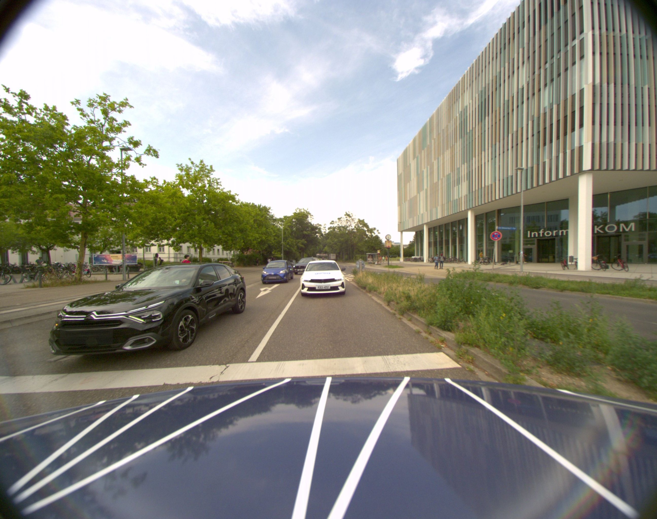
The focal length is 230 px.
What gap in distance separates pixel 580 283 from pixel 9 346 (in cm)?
1986

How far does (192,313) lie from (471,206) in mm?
36932

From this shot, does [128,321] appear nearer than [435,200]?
Yes

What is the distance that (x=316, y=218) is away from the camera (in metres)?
64.1

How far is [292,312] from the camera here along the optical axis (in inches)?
284

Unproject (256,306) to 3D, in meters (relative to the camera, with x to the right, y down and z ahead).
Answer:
(-2.66, 1.61, 8.43)

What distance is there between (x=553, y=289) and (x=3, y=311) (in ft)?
67.0

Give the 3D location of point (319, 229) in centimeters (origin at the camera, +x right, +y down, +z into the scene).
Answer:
(-284, -902, 6517)

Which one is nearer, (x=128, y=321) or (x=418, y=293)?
(x=128, y=321)

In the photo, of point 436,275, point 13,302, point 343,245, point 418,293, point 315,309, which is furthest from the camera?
point 343,245

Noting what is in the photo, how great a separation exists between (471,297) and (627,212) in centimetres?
3496

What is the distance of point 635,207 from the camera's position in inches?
945

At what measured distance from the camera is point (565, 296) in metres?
9.64

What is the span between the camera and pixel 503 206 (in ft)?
104

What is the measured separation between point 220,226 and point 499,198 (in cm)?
3254

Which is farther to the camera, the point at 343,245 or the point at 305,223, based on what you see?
the point at 343,245

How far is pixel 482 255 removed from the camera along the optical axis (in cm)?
3489

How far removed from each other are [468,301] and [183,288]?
6.01 metres

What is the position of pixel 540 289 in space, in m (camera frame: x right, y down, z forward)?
(9.94, 1.31, 10.91)

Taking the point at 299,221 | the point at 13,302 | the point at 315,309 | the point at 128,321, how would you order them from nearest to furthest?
1. the point at 128,321
2. the point at 315,309
3. the point at 13,302
4. the point at 299,221

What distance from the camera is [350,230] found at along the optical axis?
70.3 metres

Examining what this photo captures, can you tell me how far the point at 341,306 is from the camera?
26.3ft

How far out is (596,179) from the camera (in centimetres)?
2079
